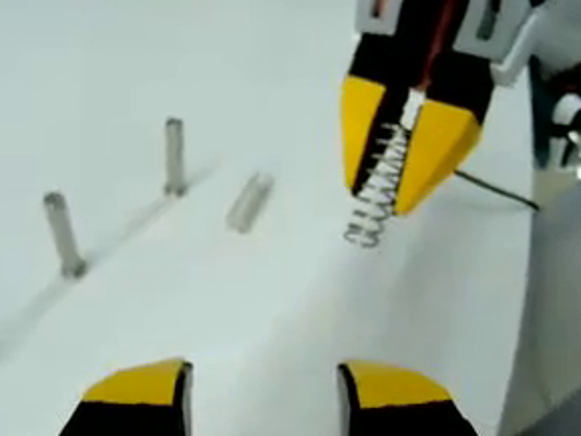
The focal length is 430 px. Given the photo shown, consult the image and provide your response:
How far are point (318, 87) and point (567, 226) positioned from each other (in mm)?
298

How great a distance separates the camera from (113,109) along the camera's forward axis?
0.360m

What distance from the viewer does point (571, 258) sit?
29.5 centimetres

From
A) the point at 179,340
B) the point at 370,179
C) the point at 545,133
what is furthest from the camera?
the point at 545,133

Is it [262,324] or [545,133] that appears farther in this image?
[545,133]

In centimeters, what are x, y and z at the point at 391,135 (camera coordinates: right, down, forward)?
(4.2, -3.3, 17.0)

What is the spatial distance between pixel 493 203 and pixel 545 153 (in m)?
0.738

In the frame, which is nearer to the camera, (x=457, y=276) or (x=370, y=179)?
(x=370, y=179)

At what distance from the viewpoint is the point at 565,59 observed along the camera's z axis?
1.004 m

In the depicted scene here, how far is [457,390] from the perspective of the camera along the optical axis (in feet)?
0.705

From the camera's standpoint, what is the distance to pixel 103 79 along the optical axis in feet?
1.310

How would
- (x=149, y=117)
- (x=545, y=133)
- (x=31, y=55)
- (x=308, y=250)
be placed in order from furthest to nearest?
(x=545, y=133) → (x=31, y=55) → (x=149, y=117) → (x=308, y=250)

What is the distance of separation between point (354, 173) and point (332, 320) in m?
0.102

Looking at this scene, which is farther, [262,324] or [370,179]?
[262,324]

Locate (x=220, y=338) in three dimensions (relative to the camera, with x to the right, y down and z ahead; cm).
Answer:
(-3.6, 6.5, 22.0)

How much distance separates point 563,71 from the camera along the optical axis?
972 millimetres

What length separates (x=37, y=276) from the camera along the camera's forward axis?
22.0 cm

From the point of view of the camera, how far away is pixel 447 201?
13.35 inches

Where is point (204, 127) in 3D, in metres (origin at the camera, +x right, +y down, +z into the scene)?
(-0.075, -0.079, 0.362)

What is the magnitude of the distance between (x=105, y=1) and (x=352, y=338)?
666 millimetres

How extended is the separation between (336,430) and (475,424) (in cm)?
7.9

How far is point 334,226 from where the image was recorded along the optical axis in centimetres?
29.8

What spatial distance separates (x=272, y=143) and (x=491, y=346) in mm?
237
